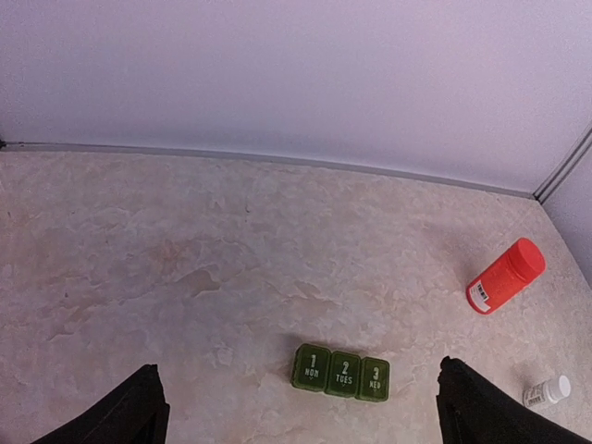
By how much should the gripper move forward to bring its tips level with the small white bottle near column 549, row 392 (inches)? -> 3.5
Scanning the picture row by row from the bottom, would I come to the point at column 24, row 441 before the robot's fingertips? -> yes
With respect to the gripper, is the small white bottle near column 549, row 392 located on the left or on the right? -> right
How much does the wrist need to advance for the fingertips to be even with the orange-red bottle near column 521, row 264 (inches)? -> 7.7
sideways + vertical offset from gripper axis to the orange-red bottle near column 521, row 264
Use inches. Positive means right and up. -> [10.1, -3.7]
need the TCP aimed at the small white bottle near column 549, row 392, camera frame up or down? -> down
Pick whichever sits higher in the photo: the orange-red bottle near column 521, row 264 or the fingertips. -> the orange-red bottle near column 521, row 264
